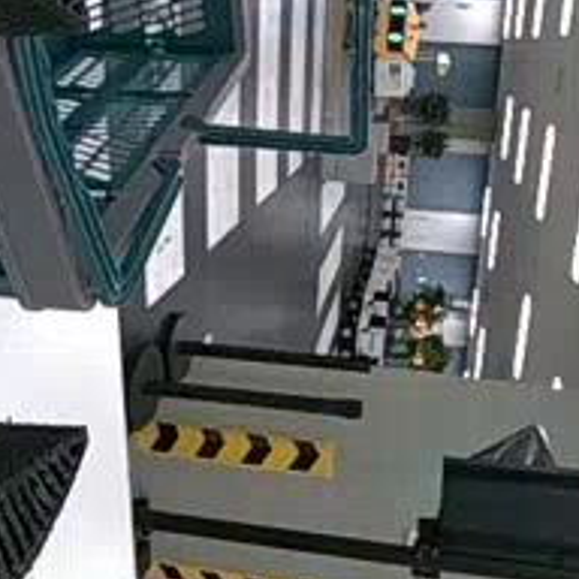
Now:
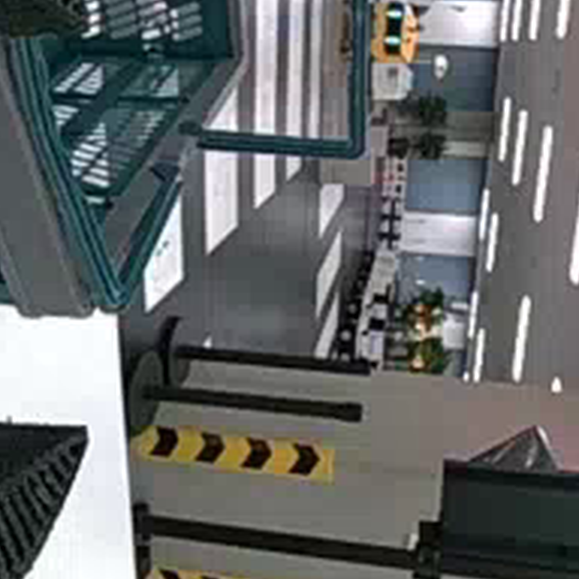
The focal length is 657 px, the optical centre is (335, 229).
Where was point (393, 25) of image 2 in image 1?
[396, 22]
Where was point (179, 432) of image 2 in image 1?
[179, 428]
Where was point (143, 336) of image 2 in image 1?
[143, 331]
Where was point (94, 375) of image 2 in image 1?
[95, 371]
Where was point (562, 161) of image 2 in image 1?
[564, 159]
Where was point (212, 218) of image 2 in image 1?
[214, 214]
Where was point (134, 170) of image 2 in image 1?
[135, 164]
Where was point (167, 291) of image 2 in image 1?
[168, 287]
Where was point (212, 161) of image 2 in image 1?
[214, 156]
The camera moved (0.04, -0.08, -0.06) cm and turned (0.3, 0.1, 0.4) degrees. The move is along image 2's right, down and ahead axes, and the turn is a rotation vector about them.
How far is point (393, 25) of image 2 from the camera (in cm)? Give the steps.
Match in image 1: (396, 22)
Lens distortion: small
Corrected for the turn = (396, 22) rotated by (-0.3, -0.1, -0.4) degrees = (393, 25)
Parallax in x = 393 - 393 = 0 px, too small to triangulate
Depth ~ 663.7 cm
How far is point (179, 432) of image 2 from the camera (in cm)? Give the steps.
Match in image 1: (179, 428)
Lens distortion: small
Corrected for the turn = (179, 428) rotated by (-0.3, -0.1, -0.4) degrees = (179, 433)
Parallax in y = 433 - 432 = 1 px, too small to triangulate
Depth ~ 259.9 cm
